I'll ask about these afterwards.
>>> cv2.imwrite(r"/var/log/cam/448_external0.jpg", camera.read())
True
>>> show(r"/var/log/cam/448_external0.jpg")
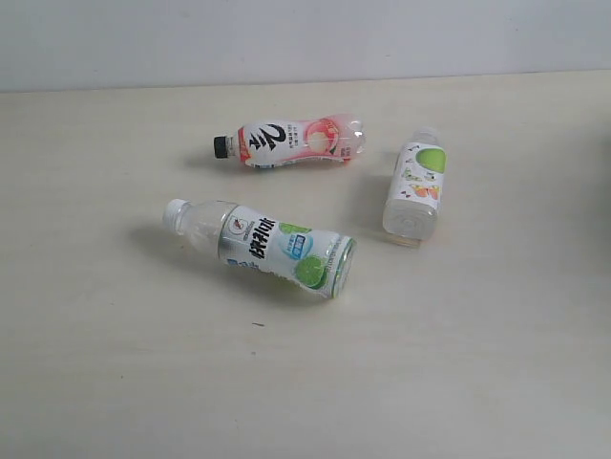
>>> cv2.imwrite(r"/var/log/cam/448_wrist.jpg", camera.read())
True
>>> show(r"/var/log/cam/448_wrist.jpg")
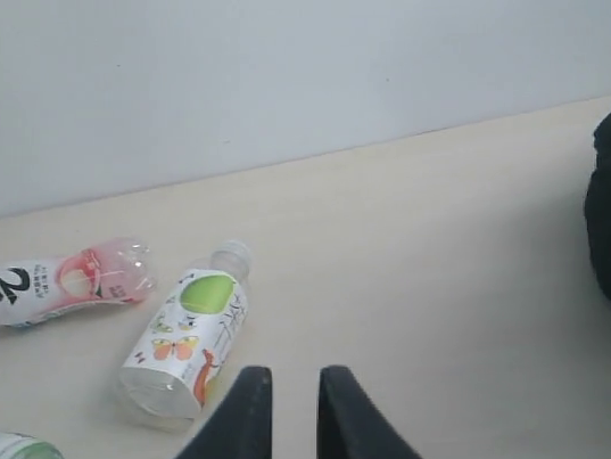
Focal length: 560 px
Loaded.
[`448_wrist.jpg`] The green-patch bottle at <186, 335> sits 44cm from the camera.
